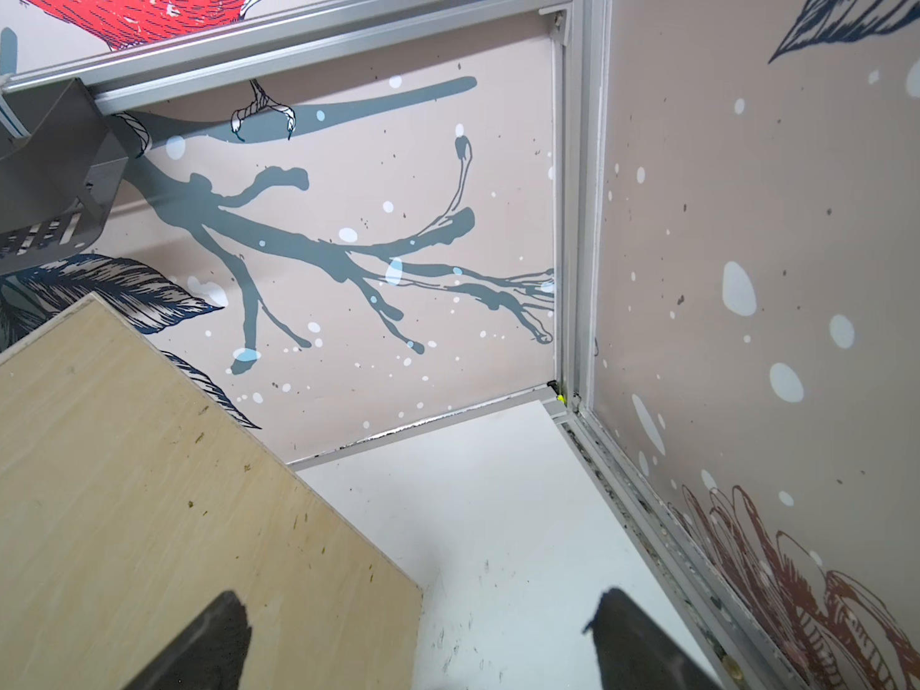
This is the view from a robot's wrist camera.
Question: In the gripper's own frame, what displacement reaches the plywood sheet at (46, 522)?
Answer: 14.9 cm left, then 3.6 cm down, then 6.0 cm forward

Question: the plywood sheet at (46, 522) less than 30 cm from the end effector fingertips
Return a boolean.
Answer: True

